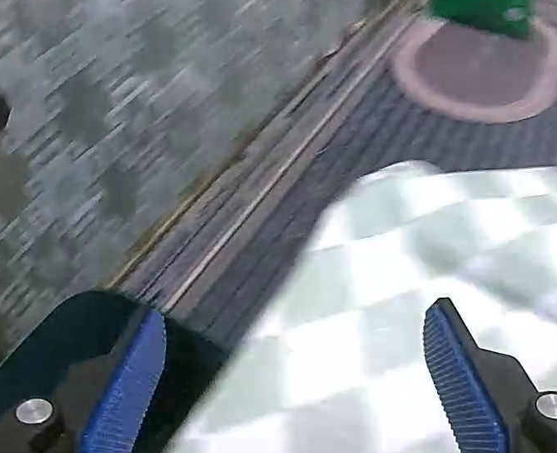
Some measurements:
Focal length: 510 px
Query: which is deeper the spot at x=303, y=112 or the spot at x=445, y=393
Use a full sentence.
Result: From the camera's viewpoint, the farther of the spot at x=303, y=112 and the spot at x=445, y=393 is the spot at x=303, y=112.
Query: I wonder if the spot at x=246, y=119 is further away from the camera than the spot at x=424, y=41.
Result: nope
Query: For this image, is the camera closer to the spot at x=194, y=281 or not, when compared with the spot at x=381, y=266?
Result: nope
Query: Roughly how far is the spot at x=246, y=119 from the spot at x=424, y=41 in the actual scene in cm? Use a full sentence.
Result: The spot at x=424, y=41 lies at a distance from the spot at x=246, y=119 of about 61.7 cm.
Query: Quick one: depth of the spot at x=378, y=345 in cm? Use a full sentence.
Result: The range from the camera to the spot at x=378, y=345 is 18.6 cm.
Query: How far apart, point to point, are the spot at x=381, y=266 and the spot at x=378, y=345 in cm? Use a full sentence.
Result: Taking depth into account, the spot at x=381, y=266 and the spot at x=378, y=345 are 3.5 cm apart.
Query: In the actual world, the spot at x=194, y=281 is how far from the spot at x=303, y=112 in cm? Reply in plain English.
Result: Straight-line distance, the spot at x=194, y=281 to the spot at x=303, y=112: 33.9 cm.
